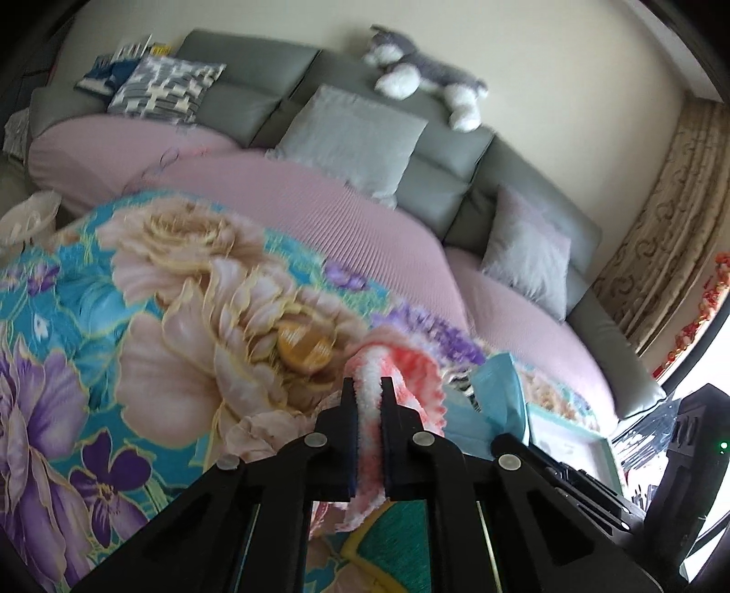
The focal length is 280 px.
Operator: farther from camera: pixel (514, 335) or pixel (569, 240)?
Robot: pixel (569, 240)
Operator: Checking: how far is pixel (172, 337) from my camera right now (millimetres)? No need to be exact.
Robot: 185
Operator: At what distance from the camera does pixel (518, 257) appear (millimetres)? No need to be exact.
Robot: 775
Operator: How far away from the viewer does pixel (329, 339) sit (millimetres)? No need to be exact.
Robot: 281
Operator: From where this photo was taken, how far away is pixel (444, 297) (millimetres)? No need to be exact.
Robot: 524
